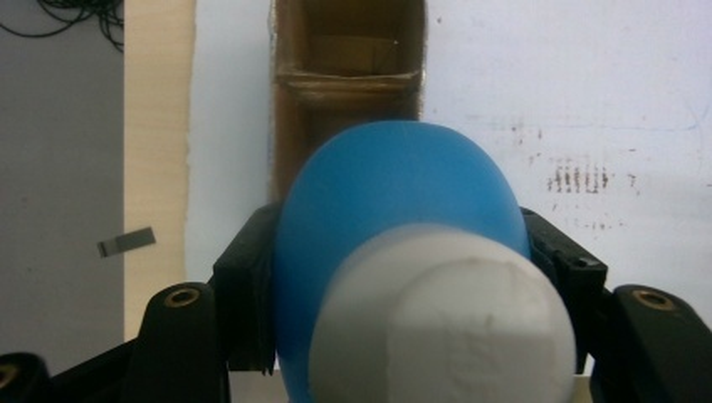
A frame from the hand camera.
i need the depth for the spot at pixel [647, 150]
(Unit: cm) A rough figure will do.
43
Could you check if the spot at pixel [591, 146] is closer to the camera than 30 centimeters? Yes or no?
No.
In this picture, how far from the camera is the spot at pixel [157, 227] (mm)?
432
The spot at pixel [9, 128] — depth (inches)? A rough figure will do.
40
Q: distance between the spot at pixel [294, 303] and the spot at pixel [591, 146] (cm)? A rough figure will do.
46
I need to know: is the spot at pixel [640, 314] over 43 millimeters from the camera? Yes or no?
Yes.
